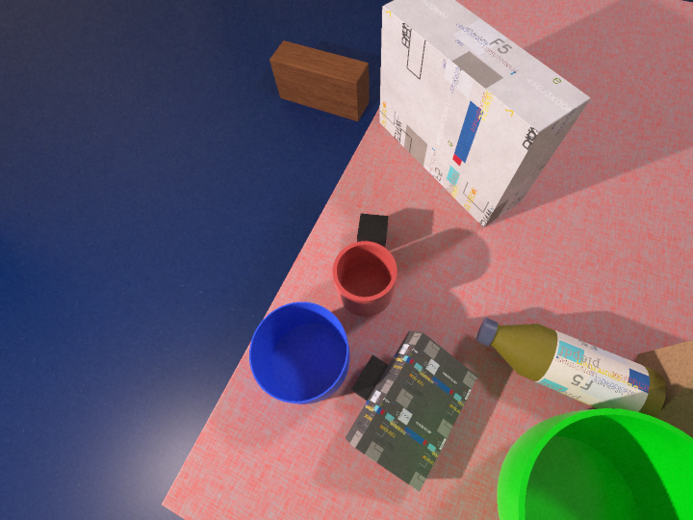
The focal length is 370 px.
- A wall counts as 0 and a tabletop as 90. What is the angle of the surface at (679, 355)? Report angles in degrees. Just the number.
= 0
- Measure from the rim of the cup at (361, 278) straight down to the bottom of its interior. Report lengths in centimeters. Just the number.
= 6
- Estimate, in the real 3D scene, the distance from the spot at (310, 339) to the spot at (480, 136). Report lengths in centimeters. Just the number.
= 31
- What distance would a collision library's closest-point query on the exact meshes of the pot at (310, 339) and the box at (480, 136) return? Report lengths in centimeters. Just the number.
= 25
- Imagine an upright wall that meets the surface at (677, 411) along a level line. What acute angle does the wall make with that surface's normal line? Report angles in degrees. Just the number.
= 54
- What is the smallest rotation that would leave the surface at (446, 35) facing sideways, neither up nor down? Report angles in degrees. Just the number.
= 90
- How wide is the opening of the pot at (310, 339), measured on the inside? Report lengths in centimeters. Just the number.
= 10
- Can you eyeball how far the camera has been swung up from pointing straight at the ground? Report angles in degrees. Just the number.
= 24
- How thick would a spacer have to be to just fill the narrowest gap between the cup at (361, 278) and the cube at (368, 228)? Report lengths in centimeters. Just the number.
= 2
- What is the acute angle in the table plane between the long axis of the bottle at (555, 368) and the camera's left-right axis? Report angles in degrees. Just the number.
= 25
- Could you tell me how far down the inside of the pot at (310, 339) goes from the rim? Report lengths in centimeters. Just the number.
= 8
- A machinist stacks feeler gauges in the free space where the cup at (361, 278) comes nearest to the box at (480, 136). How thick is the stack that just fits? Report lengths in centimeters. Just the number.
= 15
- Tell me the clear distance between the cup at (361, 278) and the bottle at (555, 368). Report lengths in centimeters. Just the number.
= 11
